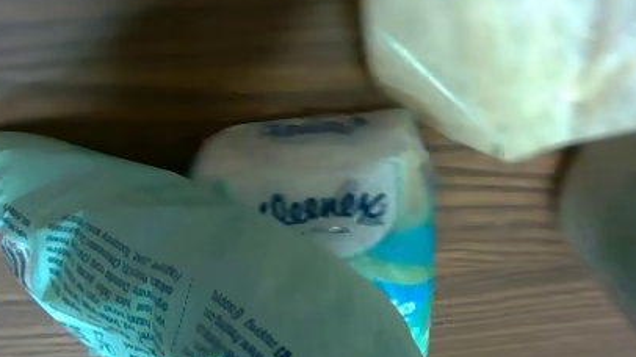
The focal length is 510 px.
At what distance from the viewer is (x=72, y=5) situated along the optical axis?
104 millimetres

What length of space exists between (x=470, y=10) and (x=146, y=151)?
80 mm

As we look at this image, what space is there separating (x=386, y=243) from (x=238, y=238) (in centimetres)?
4.1

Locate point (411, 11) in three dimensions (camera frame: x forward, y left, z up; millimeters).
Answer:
(103, -18, 33)

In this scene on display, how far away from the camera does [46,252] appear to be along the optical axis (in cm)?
9.6

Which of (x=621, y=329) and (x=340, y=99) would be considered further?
(x=621, y=329)

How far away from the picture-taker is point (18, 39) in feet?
0.35

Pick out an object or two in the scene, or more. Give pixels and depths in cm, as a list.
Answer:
- Kleenex pack (328, 209): 10.7 cm

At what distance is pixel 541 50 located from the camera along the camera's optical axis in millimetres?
105

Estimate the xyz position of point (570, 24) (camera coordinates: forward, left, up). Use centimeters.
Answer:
(10.3, -5.0, 3.0)

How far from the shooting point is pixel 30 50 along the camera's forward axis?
0.11m

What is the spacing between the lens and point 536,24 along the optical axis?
10.2cm

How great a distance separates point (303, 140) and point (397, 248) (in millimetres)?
32

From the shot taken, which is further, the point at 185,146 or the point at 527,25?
the point at 185,146

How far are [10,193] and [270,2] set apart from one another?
0.07 meters

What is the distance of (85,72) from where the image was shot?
4.41 inches

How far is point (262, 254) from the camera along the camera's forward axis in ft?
0.26

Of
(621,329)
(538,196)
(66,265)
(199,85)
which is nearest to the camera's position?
(66,265)
